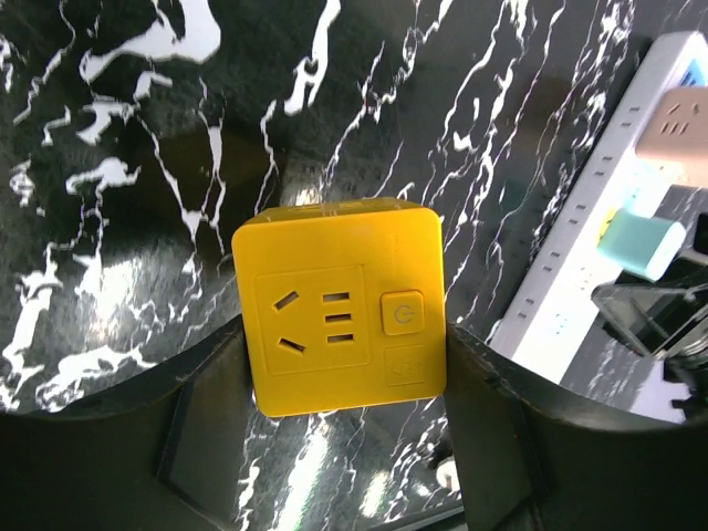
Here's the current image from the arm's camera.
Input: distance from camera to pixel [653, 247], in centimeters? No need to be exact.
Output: 31
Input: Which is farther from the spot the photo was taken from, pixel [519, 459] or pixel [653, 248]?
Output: pixel [653, 248]
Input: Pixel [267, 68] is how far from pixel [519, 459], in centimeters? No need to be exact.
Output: 16
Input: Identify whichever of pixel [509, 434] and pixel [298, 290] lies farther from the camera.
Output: pixel [298, 290]
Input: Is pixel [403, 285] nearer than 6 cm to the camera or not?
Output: No
